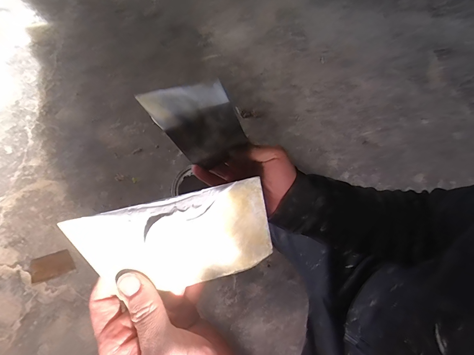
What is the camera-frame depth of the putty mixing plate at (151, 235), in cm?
21.0
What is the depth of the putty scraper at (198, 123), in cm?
30.7
